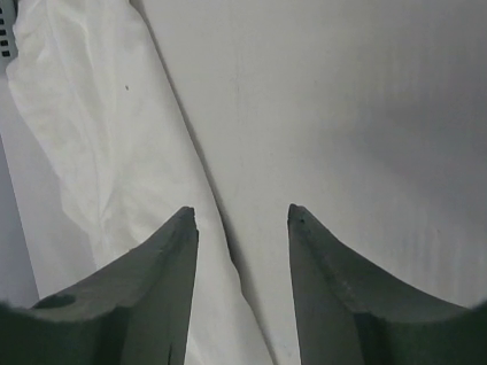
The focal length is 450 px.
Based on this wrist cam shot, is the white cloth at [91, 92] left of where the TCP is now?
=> yes
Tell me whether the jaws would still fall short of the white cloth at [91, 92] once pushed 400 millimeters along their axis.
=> no
